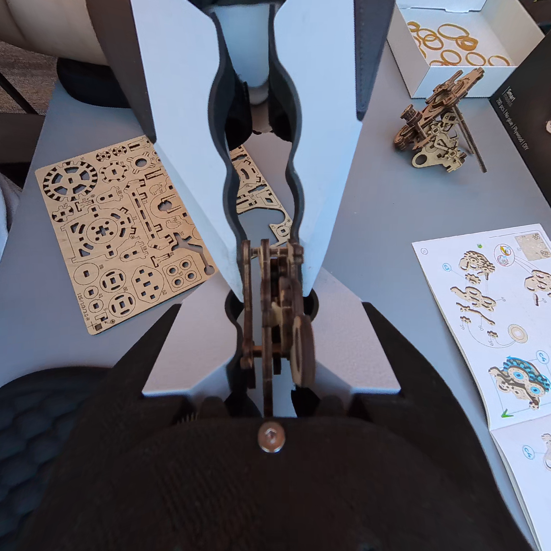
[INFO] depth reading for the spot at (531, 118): 24.5cm
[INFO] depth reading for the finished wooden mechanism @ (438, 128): 20.9cm
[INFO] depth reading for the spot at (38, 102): 111.7cm
